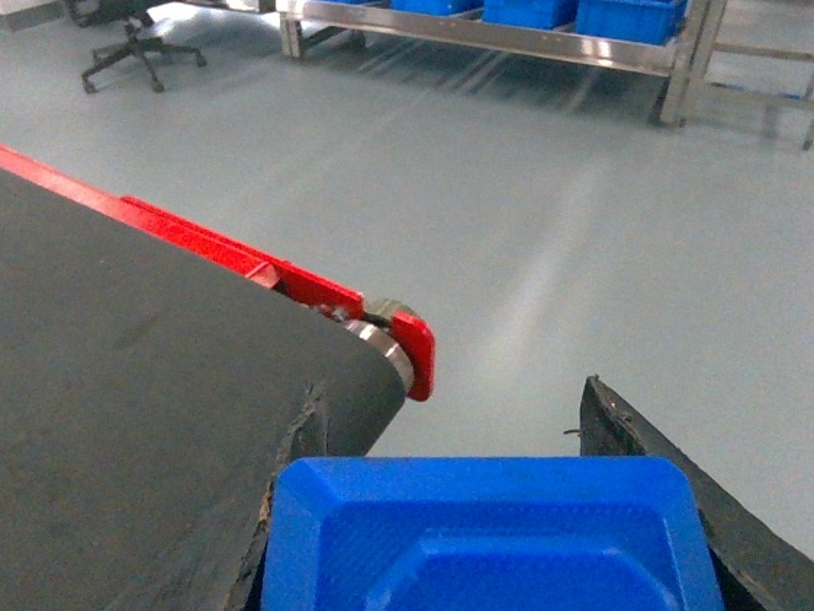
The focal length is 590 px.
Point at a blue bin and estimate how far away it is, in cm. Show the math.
Position in the image: (627, 9)
Opposite edges: (580, 4), (683, 15)
Apparent size = sqrt((683 - 580)^2 + (15 - 4)^2) = 104 px
Real size: about 41.2 cm
Distance = focal length * real size / apparent size = 590 * 41.2 / 104 = 233.7 cm
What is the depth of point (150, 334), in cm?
48.1
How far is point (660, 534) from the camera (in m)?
0.068
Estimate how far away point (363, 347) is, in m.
0.476
